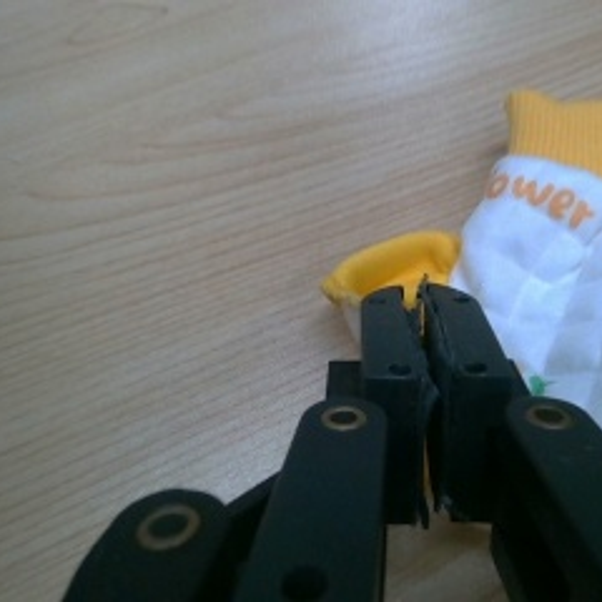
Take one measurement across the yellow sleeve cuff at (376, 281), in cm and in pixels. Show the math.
Actual span ~ 2.5 cm
Endpoints: (330, 298), (458, 252)
Span in pixels = sqrt((458 - 330)**2 + (298 - 252)**2) = 136 px
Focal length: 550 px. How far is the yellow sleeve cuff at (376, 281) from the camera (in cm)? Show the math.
Depth = focal length * actual span / span in pixels = 550 * 2.5 / 136 = 10.1 cm
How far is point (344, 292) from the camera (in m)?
0.101
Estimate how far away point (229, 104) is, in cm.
15.1
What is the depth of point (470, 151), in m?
0.144
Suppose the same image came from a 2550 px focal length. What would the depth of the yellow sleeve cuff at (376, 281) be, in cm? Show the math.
Depth = focal length * actual span / span in pixels = 2550 * 2.5 / 136 = 46.9 cm
